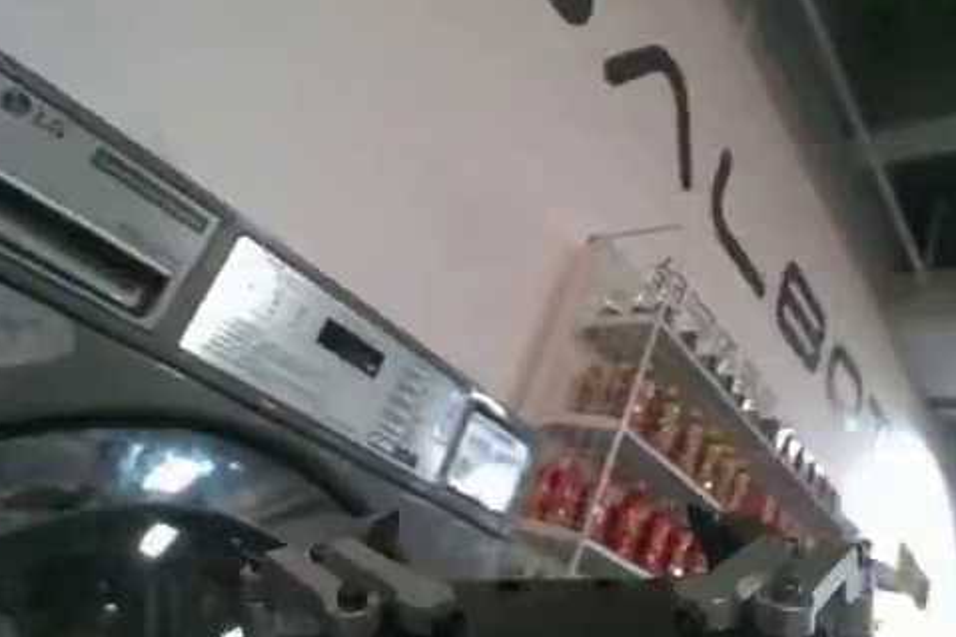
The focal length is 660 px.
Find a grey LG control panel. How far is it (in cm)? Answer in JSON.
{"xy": [302, 344], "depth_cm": 59.6}
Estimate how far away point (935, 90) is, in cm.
358.5
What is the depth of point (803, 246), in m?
3.808
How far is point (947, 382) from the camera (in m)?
5.644
